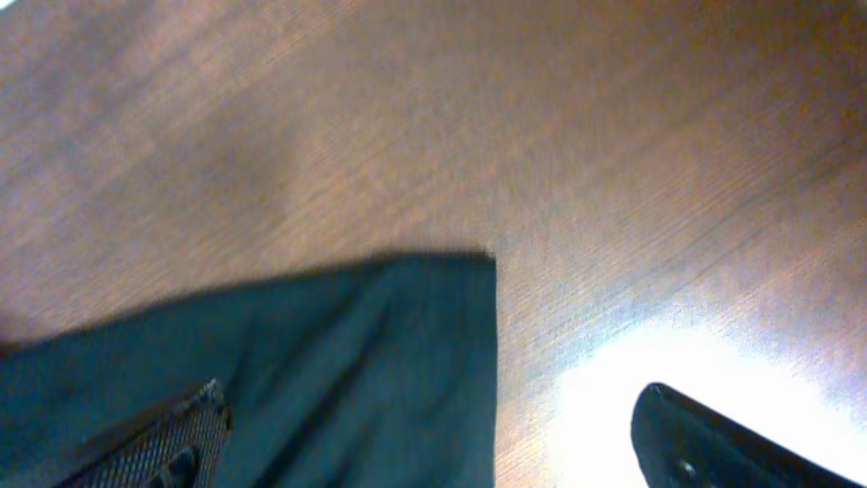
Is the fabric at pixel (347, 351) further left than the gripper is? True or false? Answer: True
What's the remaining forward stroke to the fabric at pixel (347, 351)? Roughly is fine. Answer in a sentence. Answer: Along the tool axis, the fabric at pixel (347, 351) sits beyond the tool tip by 6 inches.
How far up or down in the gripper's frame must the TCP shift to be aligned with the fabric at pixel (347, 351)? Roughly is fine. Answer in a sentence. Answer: The TCP, moving up or down in gripper coordinates to center on the fabric at pixel (347, 351), needs to go 4 inches down.
